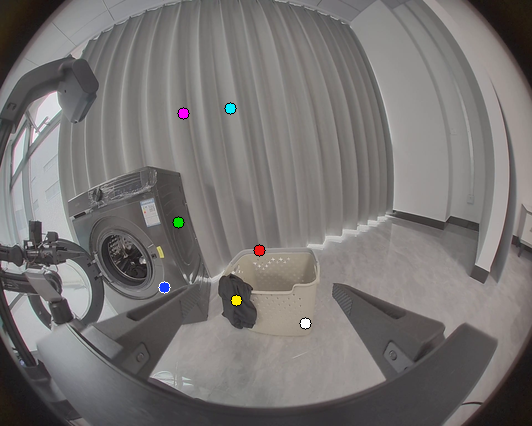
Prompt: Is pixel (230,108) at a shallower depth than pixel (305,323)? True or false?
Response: false

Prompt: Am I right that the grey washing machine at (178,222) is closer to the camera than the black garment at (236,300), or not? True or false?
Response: false

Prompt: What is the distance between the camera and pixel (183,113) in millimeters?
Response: 782 mm

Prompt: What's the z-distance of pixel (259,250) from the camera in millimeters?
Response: 718 mm

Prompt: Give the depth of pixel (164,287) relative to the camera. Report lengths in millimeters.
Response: 553 mm

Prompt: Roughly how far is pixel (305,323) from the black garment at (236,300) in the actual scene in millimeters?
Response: 301 mm

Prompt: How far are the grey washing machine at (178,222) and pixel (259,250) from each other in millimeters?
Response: 444 mm

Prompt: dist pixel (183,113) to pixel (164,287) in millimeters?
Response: 1073 mm

